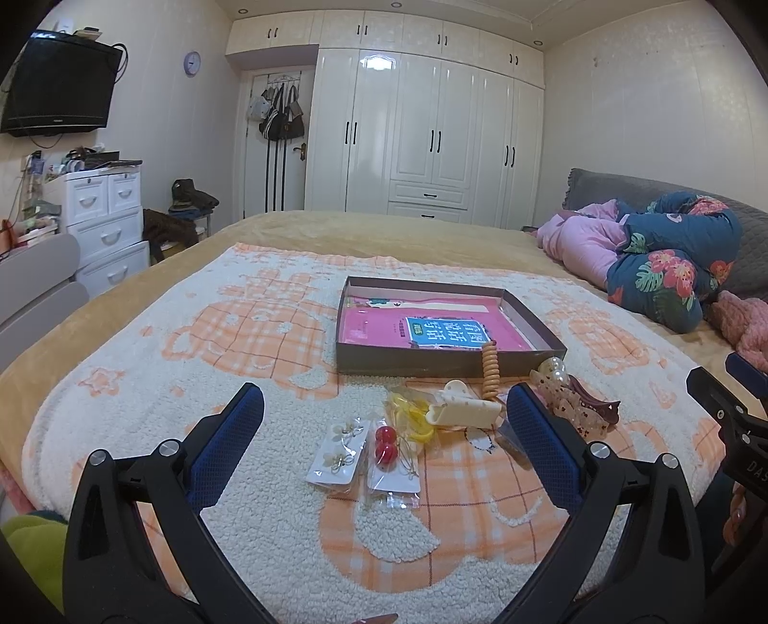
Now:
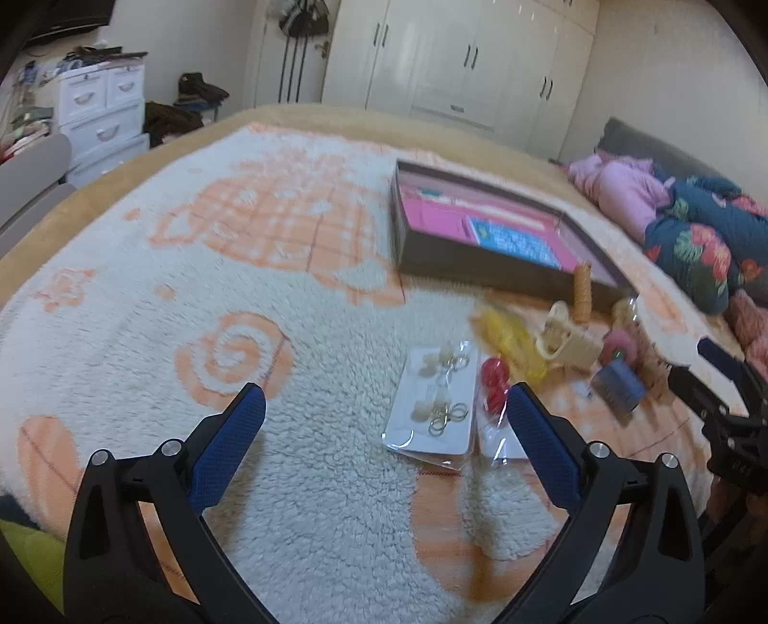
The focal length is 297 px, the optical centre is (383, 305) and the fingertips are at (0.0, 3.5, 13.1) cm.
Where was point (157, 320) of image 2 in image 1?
[172, 408]
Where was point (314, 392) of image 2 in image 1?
[266, 450]
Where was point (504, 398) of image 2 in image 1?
[391, 452]
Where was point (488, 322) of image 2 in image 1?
[394, 403]
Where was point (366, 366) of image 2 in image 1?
[302, 436]
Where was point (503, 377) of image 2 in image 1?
[390, 439]
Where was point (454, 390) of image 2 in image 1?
[350, 447]
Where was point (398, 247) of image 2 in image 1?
[337, 355]
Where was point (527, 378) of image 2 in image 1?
[413, 439]
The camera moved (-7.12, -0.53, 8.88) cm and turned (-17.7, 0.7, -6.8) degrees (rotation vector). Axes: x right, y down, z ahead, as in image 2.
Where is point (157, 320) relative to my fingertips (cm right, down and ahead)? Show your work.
Match in image 1: (172, 408)
Lens distortion: too large to triangulate
Depth by eye: about 14.5 cm
Right of the camera: about -14.1 cm
Down from the camera: about 0.9 cm
From the fingertips = (right, down, depth) - fingertips = (-14.1, 0.9, 14.5) - (0.0, 3.5, 13.1) = (-14.1, -2.6, 1.4) cm
Is that point where the fingertips would close? no
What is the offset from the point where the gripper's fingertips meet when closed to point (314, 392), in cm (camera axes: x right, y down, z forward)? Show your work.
Match in image 1: (266, 450)
Lens distortion: too large to triangulate
Depth by eye: about 14.0 cm
Right of the camera: about -3.4 cm
Down from the camera: about 4.3 cm
From the fingertips = (right, down, depth) - fingertips = (-3.4, 4.3, 14.0) - (0.0, 3.5, 13.1) = (-3.4, 0.8, 0.9) cm
Is that point where the fingertips would close? maybe
